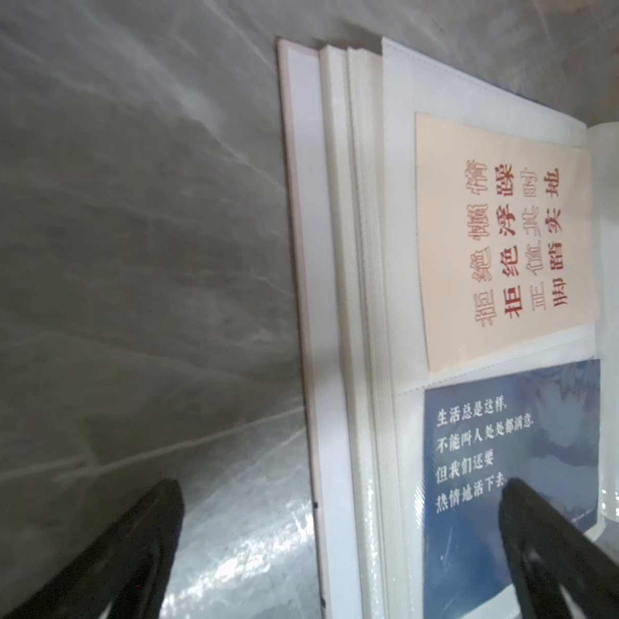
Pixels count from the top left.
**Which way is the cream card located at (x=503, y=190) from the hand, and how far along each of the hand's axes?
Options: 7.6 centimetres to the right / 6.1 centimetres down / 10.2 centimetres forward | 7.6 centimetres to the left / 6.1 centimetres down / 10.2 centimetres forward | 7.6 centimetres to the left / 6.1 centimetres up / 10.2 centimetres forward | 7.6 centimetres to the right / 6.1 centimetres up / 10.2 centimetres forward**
7.6 centimetres to the right / 6.1 centimetres up / 10.2 centimetres forward

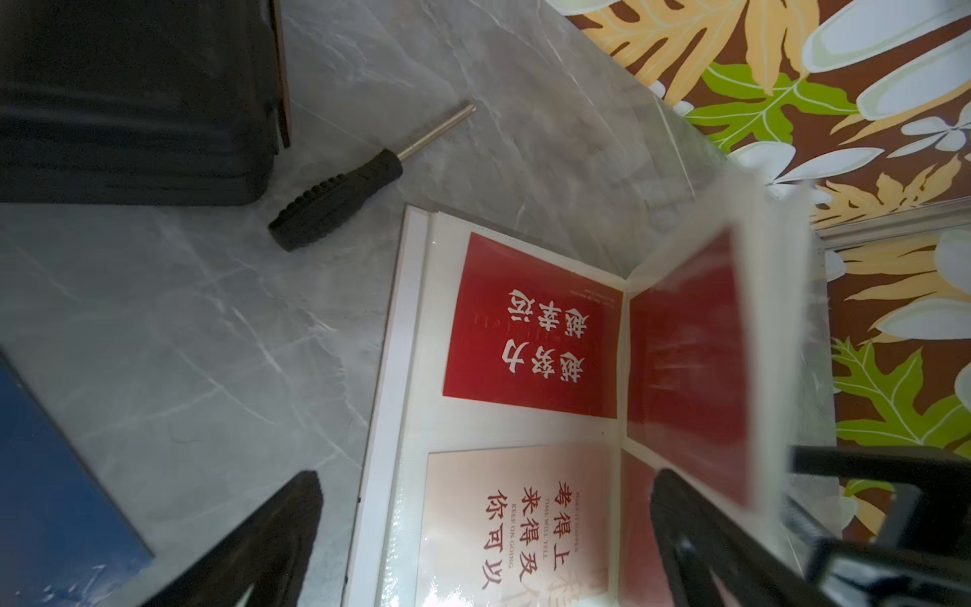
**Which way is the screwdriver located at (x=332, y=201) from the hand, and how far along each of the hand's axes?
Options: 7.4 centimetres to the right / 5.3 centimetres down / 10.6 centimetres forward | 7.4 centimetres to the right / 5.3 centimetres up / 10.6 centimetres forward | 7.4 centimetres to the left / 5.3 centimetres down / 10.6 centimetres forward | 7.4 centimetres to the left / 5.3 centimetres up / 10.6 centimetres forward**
7.4 centimetres to the left / 5.3 centimetres up / 10.6 centimetres forward

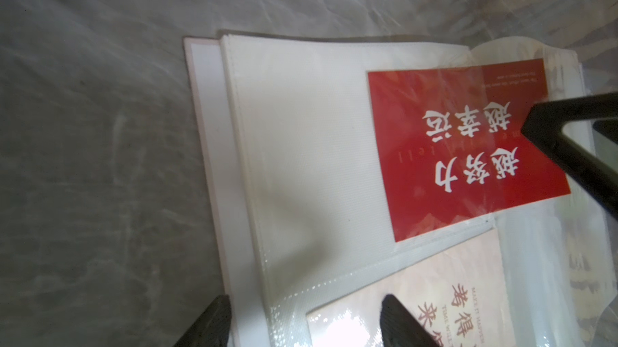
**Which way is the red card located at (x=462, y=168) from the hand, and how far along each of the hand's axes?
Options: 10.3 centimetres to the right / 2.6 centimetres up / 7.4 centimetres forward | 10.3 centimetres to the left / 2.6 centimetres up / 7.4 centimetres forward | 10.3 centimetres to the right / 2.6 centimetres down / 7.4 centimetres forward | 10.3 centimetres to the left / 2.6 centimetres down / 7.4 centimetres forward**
10.3 centimetres to the right / 2.6 centimetres up / 7.4 centimetres forward

